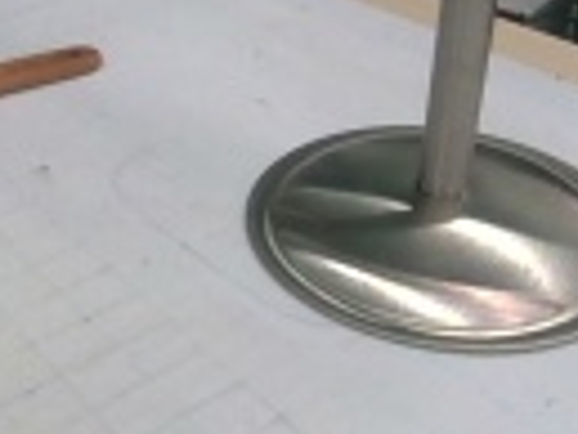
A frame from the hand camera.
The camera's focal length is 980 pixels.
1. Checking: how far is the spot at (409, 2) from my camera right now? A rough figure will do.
~0.61 m
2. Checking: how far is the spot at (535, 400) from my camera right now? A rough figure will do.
~0.34 m
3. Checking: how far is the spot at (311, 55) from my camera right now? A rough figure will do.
~0.54 m
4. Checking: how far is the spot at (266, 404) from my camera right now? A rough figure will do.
~0.33 m
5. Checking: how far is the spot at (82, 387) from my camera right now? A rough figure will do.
~0.33 m
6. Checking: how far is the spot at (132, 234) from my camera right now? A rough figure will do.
~0.40 m
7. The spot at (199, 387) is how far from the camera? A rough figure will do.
~0.34 m
